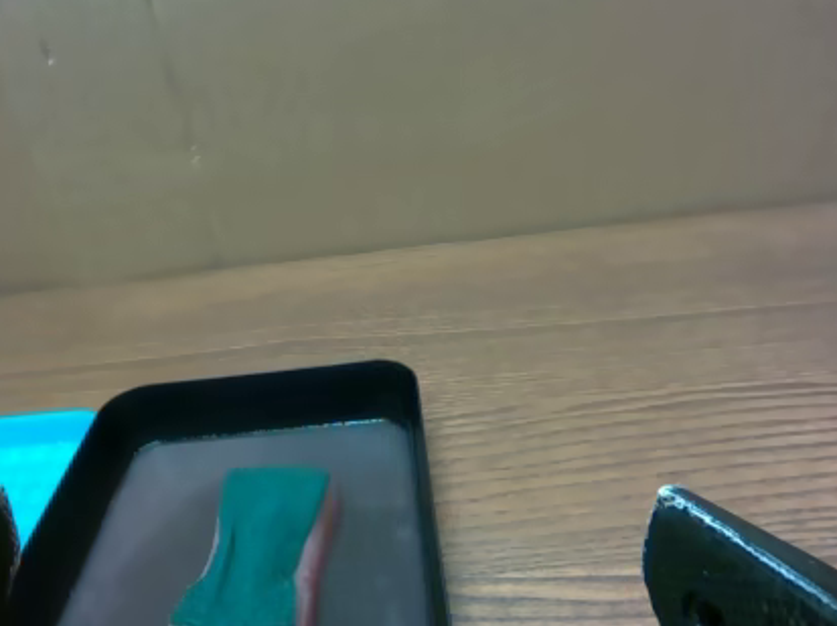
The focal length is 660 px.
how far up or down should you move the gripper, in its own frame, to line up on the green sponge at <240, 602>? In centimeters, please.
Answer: Go 15.9 cm down.
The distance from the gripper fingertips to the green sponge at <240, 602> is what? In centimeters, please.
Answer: About 19.9 cm from the green sponge at <240, 602>.
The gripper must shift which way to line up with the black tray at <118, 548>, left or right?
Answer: Left, as far as I can tell.
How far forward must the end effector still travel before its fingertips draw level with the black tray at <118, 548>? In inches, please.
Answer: Roughly 7.1 in.
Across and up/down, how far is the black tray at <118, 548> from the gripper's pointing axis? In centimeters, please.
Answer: Move 10.9 cm left and 19.8 cm down.
